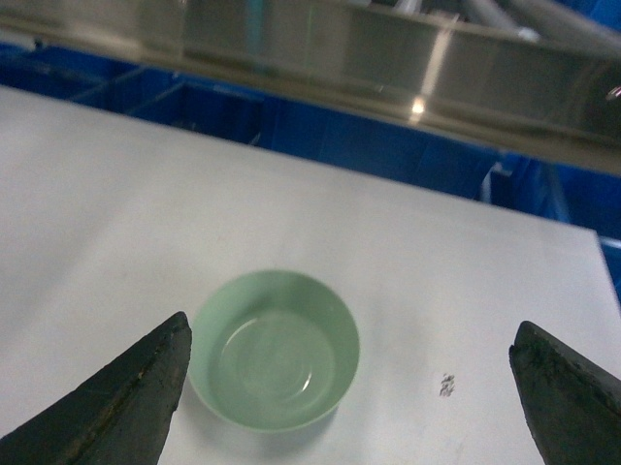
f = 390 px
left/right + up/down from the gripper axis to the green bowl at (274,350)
1.8 in to the left, then 6.6 in down

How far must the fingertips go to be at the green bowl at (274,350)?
9.1 in

